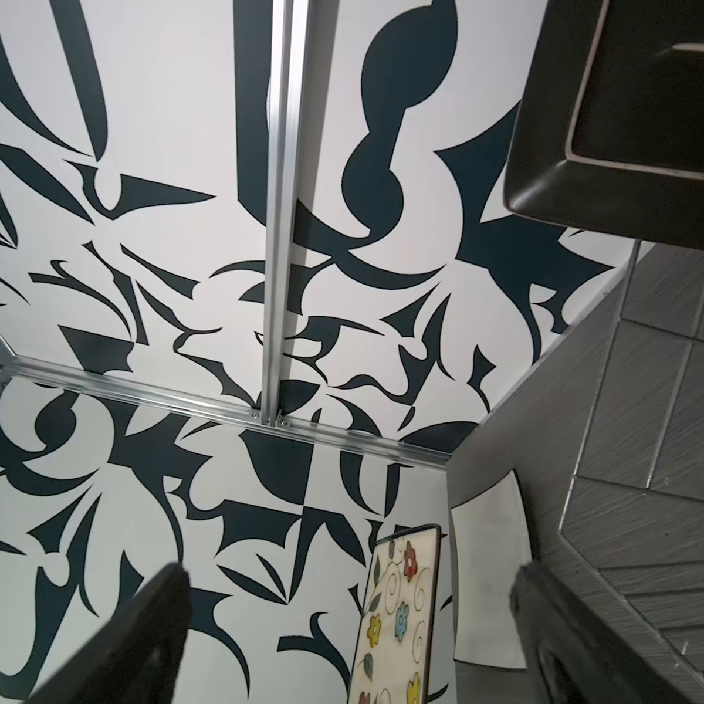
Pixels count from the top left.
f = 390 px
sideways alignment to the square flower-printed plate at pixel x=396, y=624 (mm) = 54 to the right
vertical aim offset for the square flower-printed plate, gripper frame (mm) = 381 down
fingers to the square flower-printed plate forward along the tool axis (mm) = 217
